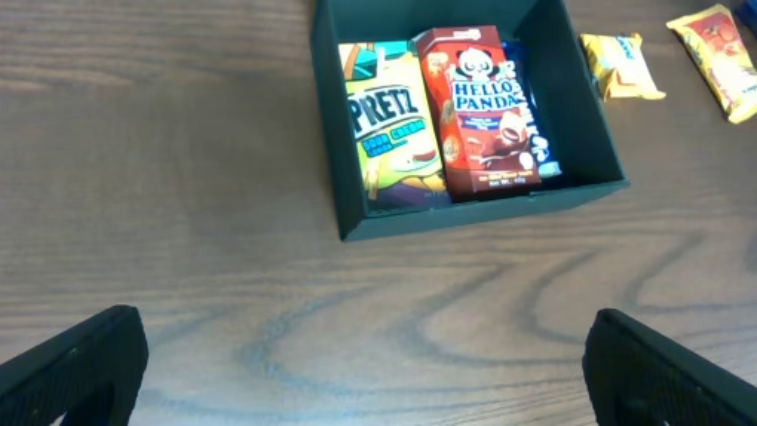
Prompt: Tell me the distance from the viewpoint to the red snack box. Report lengths in m. Answer in JSON.
Response: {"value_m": 0.373}

Prompt: To pick up the red snack box, how wide is it across? Report lengths in m. Answer in JSON.
Response: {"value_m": 0.075}

Prompt: How long is it, the red snack box? Report lengths in m. Answer in JSON.
Response: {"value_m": 0.136}

